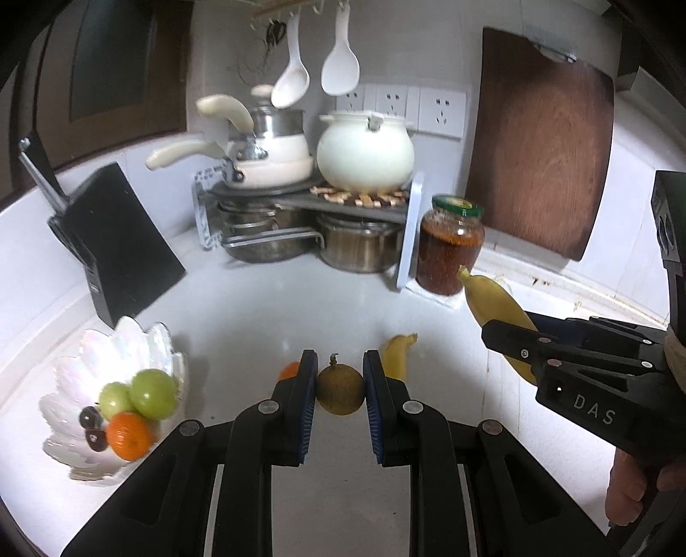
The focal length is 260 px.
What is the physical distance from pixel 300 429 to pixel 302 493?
163 millimetres

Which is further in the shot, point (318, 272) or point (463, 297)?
point (318, 272)

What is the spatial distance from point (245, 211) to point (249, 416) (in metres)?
0.404

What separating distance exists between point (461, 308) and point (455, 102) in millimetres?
365

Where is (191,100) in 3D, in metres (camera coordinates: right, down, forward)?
(-0.327, -0.421, 0.396)

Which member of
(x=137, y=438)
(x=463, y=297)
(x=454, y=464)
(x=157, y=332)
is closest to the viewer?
(x=454, y=464)

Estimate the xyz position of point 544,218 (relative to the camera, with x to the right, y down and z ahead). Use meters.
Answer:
(0.367, -0.131, 0.355)

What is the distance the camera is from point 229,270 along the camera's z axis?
444 mm

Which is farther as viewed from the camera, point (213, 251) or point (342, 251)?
point (213, 251)

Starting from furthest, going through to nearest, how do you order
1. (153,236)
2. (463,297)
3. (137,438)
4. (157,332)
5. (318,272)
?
(318,272) → (463,297) → (153,236) → (157,332) → (137,438)

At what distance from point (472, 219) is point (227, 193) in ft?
1.288

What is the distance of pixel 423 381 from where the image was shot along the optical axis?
271 millimetres

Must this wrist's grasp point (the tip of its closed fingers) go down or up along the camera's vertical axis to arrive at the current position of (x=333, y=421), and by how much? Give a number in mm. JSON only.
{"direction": "down", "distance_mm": 90}

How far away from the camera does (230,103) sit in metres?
0.241

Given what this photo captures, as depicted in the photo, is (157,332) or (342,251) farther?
(342,251)

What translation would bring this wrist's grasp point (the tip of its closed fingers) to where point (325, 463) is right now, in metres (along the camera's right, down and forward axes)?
(-0.013, 0.116, 0.064)

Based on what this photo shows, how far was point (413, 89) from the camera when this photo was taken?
366 mm

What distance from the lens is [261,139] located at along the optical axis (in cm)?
35.9

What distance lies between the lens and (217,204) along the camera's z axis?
1.467 feet

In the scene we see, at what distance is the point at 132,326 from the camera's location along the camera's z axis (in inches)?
9.11

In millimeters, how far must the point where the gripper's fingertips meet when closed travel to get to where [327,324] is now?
215

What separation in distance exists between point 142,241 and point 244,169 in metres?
0.199

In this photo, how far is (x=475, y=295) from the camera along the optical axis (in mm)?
163

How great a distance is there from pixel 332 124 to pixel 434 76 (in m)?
0.227

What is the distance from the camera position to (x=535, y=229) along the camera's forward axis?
37.4cm

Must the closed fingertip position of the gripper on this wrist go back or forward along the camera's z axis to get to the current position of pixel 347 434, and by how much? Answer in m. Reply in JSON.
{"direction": "forward", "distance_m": 0.089}

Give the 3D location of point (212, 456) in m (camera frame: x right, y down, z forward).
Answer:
(-0.037, 0.048, 0.059)
